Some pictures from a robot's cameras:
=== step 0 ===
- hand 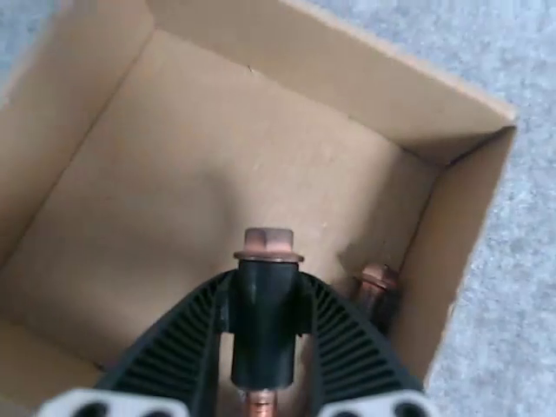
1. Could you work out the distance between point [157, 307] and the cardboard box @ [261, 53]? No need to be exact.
Approximately 115mm
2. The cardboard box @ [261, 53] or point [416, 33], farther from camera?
Point [416, 33]
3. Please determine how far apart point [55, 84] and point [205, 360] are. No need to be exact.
Approximately 109mm
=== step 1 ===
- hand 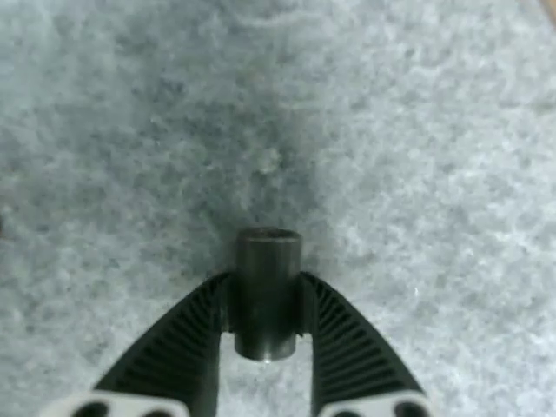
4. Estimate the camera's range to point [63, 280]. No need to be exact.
Approximately 121mm
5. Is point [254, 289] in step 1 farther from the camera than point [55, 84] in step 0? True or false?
False
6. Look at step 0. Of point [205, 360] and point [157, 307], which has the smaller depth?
Point [205, 360]
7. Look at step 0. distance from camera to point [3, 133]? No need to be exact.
Approximately 122mm
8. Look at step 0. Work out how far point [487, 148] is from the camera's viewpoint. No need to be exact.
Approximately 153mm
